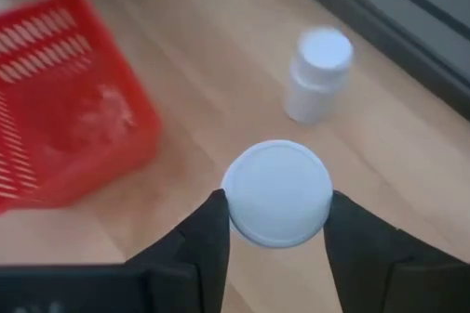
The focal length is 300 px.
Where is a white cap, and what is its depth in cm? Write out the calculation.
Location: (276, 181)
Opposite edges: (265, 141), (292, 245)
Apparent span = sqrt((292 - 265)**2 + (245 - 141)**2) = 107 px
Physical span ~ 3.4 cm
Depth = focal length * physical span / apparent span = 300 * 3.4 / 107 = 9.5 cm
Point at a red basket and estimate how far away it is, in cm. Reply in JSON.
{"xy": [57, 121], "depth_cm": 25.6}
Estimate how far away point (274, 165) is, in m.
0.097
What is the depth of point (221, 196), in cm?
10.1
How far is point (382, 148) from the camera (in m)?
0.253
